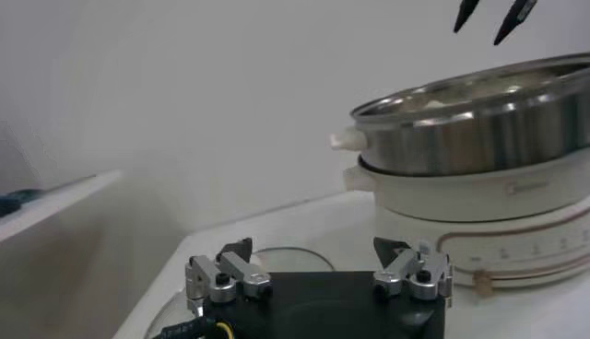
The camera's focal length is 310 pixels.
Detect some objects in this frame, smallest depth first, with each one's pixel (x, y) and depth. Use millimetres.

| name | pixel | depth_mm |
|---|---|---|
| stainless steel steamer pot | [531, 112] | 268 |
| white electric cooker | [528, 226] | 302 |
| dark blue cloth | [11, 203] | 454 |

